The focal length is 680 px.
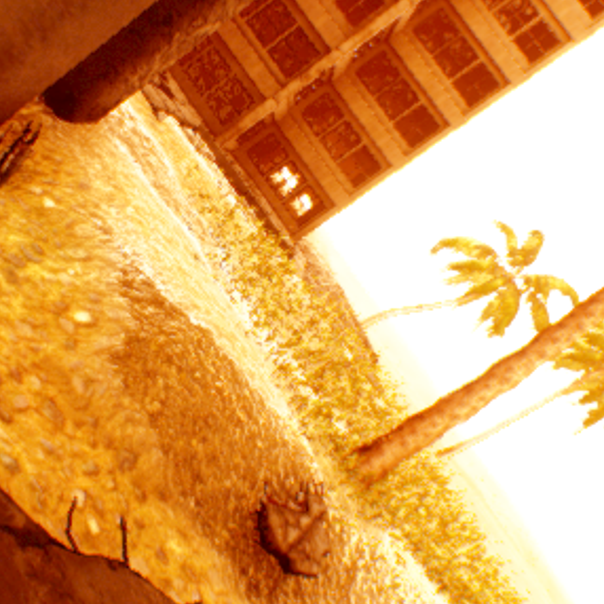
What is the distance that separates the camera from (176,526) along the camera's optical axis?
7290 millimetres

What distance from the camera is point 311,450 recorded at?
10185mm

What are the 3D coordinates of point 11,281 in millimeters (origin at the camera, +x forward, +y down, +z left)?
(7278, -231, 3325)

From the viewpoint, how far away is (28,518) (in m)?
4.22

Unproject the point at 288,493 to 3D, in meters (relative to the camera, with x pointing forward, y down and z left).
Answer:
(9.06, 2.43, 0.25)

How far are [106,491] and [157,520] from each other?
72cm

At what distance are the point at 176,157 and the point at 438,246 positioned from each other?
86.4 ft

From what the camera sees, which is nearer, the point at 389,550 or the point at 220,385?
the point at 220,385

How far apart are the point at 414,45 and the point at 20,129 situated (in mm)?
24267

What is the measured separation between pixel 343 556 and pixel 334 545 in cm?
22

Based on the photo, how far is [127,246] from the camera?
375 inches

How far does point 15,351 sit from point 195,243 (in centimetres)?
627

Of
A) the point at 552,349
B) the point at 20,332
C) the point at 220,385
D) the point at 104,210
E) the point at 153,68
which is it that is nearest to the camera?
the point at 20,332

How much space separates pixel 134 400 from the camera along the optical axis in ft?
24.9

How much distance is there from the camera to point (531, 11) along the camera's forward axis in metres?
32.0

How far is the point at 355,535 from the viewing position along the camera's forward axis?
10.0 m

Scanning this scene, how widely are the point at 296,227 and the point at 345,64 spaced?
7.50 metres

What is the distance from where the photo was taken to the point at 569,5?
3005 centimetres

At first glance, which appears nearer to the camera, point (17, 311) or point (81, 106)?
point (17, 311)

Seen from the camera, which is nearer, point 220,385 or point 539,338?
point 220,385

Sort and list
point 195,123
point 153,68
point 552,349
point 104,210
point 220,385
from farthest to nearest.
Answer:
1. point 195,123
2. point 552,349
3. point 153,68
4. point 104,210
5. point 220,385

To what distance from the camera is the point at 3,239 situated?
768cm

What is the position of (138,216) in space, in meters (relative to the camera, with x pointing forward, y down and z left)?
(10.53, -1.39, 2.67)
